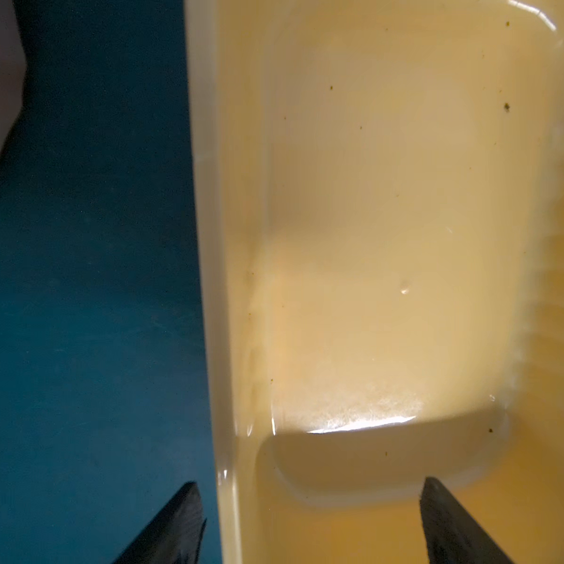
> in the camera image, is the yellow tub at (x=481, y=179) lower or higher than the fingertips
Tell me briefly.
The yellow tub at (x=481, y=179) is higher in the camera image.
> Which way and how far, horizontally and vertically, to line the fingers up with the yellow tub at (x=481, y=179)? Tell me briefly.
Roughly 0.078 m to the right and 0.069 m up.
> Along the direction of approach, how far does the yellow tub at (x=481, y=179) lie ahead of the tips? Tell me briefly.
0.090 m or so.
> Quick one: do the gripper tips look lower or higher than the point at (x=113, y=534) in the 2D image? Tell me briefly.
The gripper tips are higher in the 2D image.
